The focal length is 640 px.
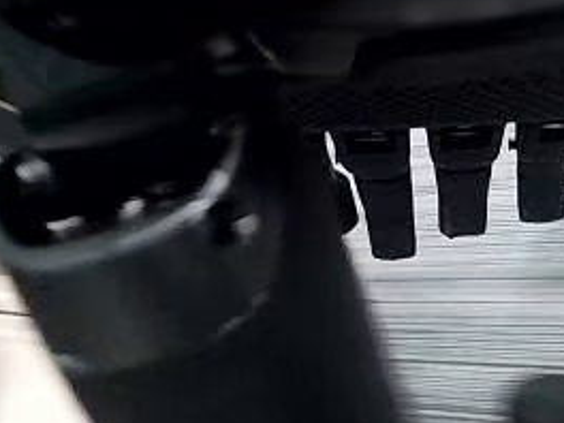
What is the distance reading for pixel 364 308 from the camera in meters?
0.081

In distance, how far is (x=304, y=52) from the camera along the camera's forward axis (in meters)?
0.062

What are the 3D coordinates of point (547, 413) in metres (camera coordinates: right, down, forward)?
(0.244, 0.185, 0.552)

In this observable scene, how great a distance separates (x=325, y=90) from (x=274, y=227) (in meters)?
0.015

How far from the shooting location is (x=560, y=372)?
1.867 ft

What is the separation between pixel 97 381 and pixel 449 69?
0.159 feet

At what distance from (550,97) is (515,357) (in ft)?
1.912

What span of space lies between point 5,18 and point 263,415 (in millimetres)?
46

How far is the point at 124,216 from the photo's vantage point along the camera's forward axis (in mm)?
65

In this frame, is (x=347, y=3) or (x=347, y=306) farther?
(x=347, y=306)

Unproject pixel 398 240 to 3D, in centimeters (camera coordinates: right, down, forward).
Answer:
(2.6, 0.6, 14.0)

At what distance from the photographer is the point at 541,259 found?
610mm

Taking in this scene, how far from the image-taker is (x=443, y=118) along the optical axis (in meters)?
0.076

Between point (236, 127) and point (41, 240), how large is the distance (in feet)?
0.069

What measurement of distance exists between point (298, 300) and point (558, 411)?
1.843ft

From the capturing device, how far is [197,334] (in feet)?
0.220

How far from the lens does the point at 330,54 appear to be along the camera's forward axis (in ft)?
0.203

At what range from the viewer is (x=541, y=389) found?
0.566 meters

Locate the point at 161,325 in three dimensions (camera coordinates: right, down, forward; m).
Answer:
(-0.012, 0.011, 0.066)
